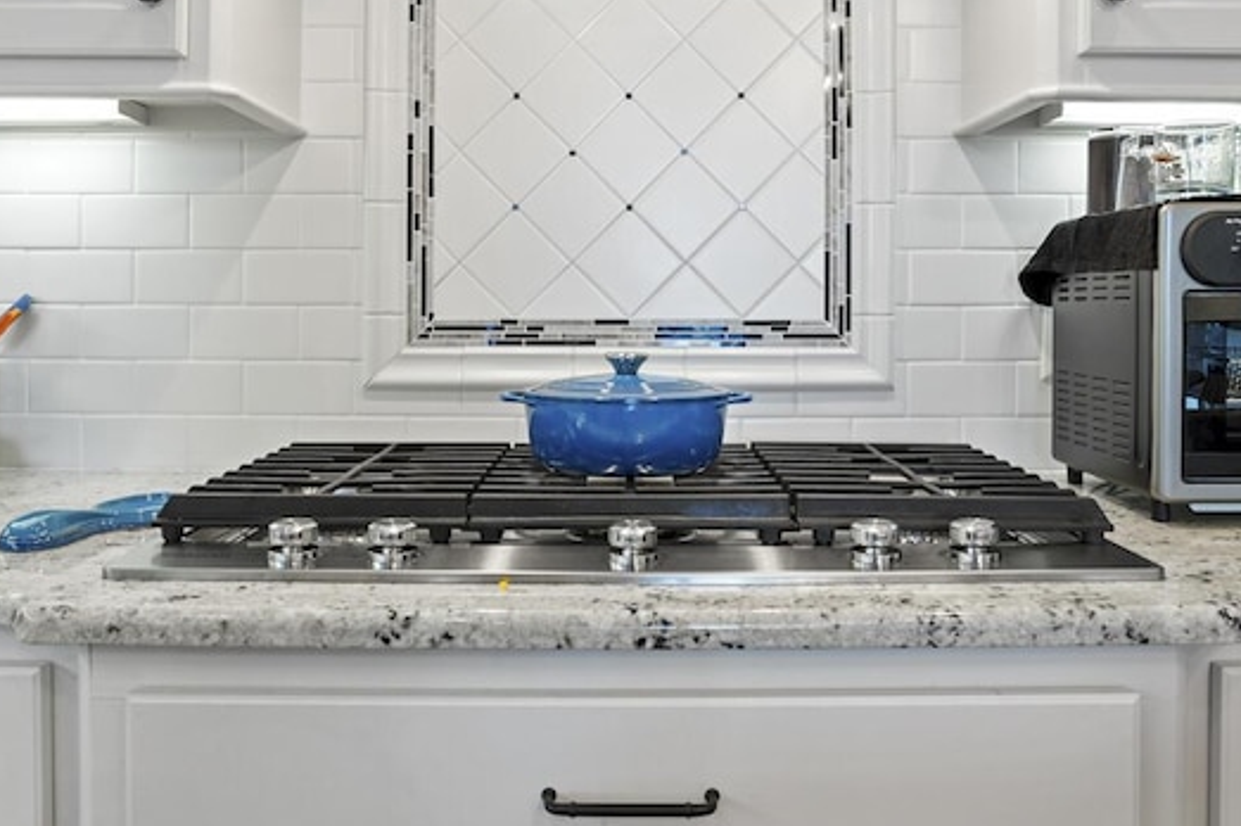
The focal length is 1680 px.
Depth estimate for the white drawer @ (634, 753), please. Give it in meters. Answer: 1.34 meters
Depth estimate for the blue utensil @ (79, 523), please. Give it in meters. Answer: 1.59 meters
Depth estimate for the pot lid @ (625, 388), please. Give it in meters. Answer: 1.67 meters
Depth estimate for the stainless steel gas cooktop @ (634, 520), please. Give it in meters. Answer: 1.48 meters
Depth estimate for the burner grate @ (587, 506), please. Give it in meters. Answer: 1.53 meters
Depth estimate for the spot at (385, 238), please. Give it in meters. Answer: 2.07 meters
